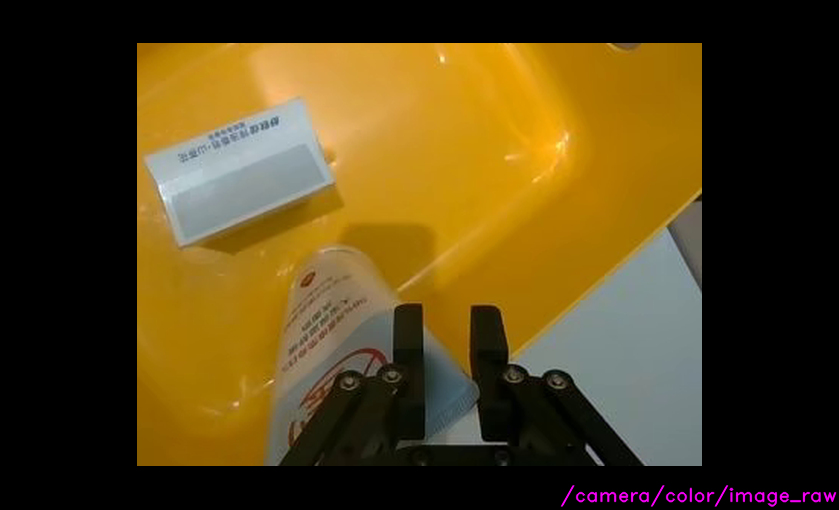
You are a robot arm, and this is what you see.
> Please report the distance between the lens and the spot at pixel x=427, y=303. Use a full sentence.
The spot at pixel x=427, y=303 sits 331 millimetres from the camera.
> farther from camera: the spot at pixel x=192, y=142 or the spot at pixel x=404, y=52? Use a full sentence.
Out of the spot at pixel x=192, y=142 and the spot at pixel x=404, y=52, the one further from the camera is the spot at pixel x=404, y=52.
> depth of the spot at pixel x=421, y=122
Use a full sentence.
In this image, the depth of the spot at pixel x=421, y=122 is roughly 338 millimetres.
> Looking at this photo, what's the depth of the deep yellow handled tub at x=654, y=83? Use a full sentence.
The distance between the lens and the deep yellow handled tub at x=654, y=83 is 290 millimetres.
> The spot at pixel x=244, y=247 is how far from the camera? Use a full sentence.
Along the camera's viewing axis, the spot at pixel x=244, y=247 is 314 millimetres out.
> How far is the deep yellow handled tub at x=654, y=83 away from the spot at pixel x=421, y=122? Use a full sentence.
The deep yellow handled tub at x=654, y=83 and the spot at pixel x=421, y=122 sit about 125 millimetres from each other.
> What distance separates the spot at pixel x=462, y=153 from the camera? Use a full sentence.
The camera sees the spot at pixel x=462, y=153 at a depth of 346 millimetres.
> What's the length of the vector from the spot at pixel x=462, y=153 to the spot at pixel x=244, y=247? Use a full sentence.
The spot at pixel x=462, y=153 and the spot at pixel x=244, y=247 are 133 millimetres apart.
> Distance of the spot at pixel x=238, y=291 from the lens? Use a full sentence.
The depth of the spot at pixel x=238, y=291 is 314 millimetres.
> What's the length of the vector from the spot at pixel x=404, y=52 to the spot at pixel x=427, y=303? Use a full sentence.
The Euclidean distance from the spot at pixel x=404, y=52 to the spot at pixel x=427, y=303 measures 143 millimetres.
